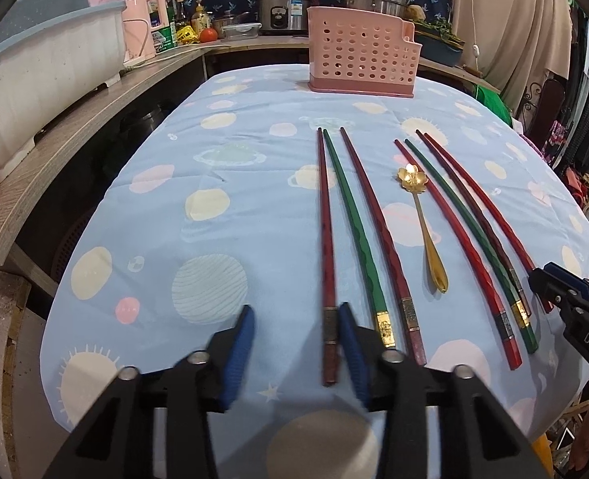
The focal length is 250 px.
<question>In terms of distance from the camera, does the point at <123, 240> exceed the point at <466, 127>? Reply YES or NO.</question>
<answer>NO.</answer>
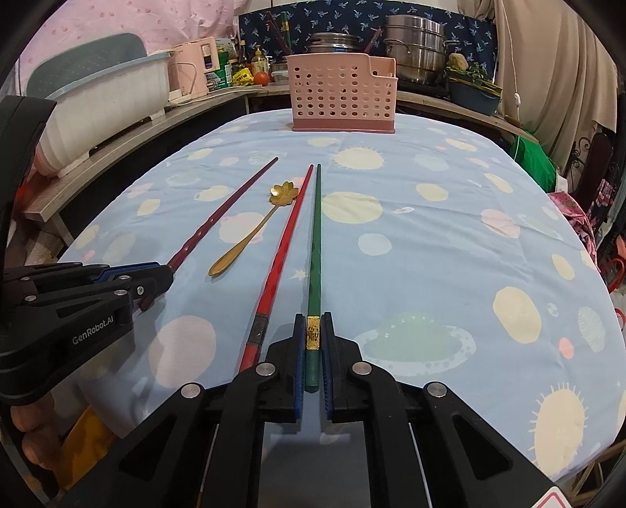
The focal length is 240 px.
<question>In terms of distance from the camera, does the point at <123, 271> exceed the point at <458, 151>? Reply YES or NO.</question>
<answer>NO.</answer>
